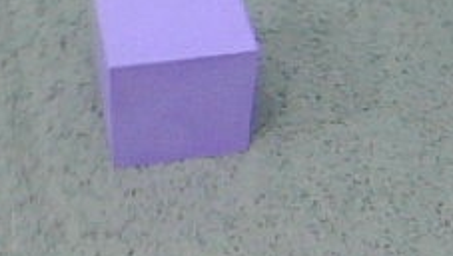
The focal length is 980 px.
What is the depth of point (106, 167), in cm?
42.5
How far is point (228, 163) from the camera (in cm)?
42.9
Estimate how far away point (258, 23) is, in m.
0.491
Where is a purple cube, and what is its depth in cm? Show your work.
Position in the image: (178, 55)
Opposite edges: (99, 69), (258, 54)
Apparent span = √((258 − 99)² + (69 − 54)²) = 160 px
Actual span ≈ 6.3 cm
Distance = focal length × actual span / apparent span = 980 × 6.3 / 160 = 38.6 cm
